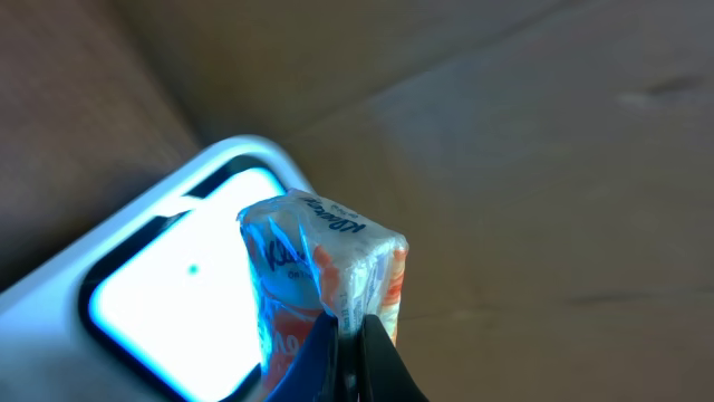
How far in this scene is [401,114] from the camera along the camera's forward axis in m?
0.183

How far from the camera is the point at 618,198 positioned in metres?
0.160

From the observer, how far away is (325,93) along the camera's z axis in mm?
193

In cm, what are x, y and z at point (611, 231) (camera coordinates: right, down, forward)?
(12.0, 1.5, 16.7)

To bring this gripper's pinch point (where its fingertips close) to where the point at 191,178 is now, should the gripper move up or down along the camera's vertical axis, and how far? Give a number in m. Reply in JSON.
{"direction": "up", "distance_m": 0.042}

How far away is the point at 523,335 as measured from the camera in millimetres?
213

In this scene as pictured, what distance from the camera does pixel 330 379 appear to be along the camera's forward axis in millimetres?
62

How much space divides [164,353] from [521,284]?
0.571ft

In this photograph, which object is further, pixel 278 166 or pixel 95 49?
pixel 95 49

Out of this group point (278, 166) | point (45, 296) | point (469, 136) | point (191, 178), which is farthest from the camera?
point (469, 136)

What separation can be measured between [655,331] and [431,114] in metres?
0.157

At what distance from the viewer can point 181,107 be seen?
0.737ft

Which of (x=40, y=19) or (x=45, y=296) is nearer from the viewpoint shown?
(x=45, y=296)

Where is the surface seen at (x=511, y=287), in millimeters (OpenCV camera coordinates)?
(88, 49, 202)

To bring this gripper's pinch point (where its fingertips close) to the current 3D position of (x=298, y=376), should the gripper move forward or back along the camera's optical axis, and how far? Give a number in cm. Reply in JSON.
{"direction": "back", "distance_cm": 3.3}

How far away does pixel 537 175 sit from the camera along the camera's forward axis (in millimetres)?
169

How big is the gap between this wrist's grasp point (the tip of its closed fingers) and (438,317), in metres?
0.154

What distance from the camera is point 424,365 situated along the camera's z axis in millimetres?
257

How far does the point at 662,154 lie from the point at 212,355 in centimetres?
19.1

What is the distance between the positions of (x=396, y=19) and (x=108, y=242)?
0.471 feet

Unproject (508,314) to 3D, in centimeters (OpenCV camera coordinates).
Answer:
(9.0, 6.7, 21.1)

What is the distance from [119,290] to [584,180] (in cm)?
18.7

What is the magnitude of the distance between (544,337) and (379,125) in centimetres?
15.4

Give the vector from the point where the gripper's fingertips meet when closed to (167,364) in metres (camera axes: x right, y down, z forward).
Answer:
(-0.060, 0.019, 0.022)

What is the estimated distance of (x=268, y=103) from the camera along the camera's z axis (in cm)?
20.9

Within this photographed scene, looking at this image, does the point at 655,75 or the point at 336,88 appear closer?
the point at 655,75

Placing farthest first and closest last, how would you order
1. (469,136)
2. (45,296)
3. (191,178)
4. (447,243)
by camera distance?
(447,243)
(469,136)
(191,178)
(45,296)
